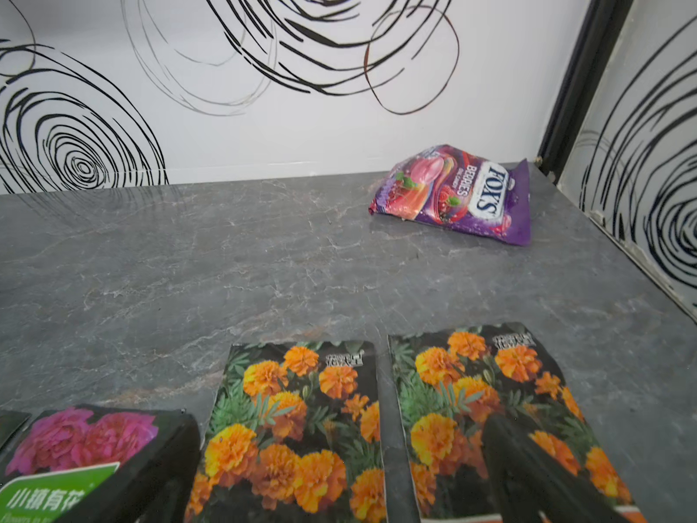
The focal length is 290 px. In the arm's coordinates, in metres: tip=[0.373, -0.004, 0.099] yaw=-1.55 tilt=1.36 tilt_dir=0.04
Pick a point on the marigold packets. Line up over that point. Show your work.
Marigold packets: at (294, 430)
Spot straight below the gripper: (361, 510)
Error right in the image ~ -0.040 m
Error up in the image ~ 0.039 m
Image right, in the arm's axes = (cos(yaw), sin(yaw)) = (cos(-1.55), sin(-1.55)) = (0.021, -1.000)
Image up, in the arm's axes = (-sin(yaw), cos(yaw)) = (1.000, 0.021)
Move = error right * image right + error up * image up = -0.040 * (0.021, -1.000) + 0.039 * (1.000, 0.021) = (0.038, 0.041) m
New position = tip + move = (0.373, -0.004) + (0.038, 0.041) = (0.411, 0.037) m
Length of the move = sqrt(0.038**2 + 0.041**2) = 0.056 m
Lined up already (within 0.02 m)? 0.056 >= 0.02, so no
